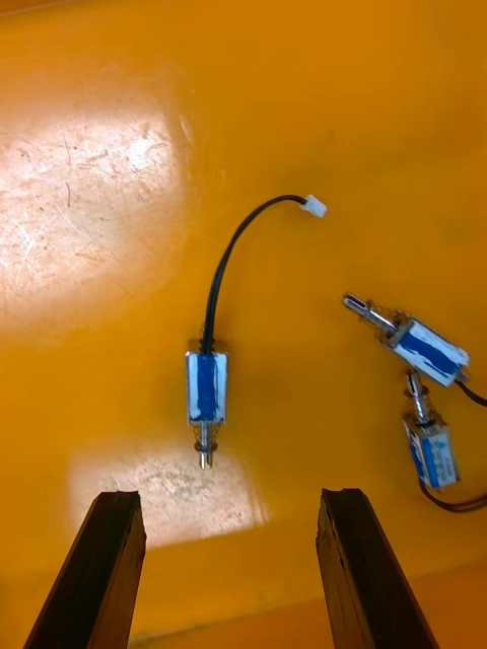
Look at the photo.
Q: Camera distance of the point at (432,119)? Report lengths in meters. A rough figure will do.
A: 0.14 m
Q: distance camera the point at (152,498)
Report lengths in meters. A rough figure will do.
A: 0.18 m
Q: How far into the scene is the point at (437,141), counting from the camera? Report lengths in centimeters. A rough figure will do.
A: 15 cm
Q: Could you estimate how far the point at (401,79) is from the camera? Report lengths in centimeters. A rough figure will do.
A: 14 cm
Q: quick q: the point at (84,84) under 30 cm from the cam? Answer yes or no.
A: yes
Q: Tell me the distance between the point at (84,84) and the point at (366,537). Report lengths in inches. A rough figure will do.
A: 6 in
